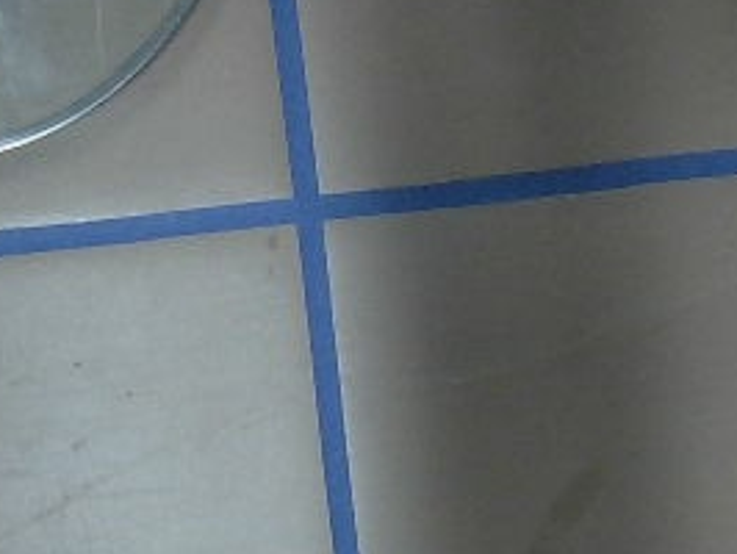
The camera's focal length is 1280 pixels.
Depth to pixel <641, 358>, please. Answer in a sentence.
I'd estimate 50.4 cm.
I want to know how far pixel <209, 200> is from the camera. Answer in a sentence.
It's 49.2 cm away.
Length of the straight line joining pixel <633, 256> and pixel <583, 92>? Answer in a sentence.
The distance is about 6.6 cm.
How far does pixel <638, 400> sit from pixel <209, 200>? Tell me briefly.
Approximately 18.6 cm.
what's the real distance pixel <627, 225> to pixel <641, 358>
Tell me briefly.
Just about 5.3 cm.
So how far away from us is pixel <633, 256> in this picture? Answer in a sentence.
It's 49.7 cm away.
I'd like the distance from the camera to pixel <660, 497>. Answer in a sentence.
The depth is 51.2 cm.
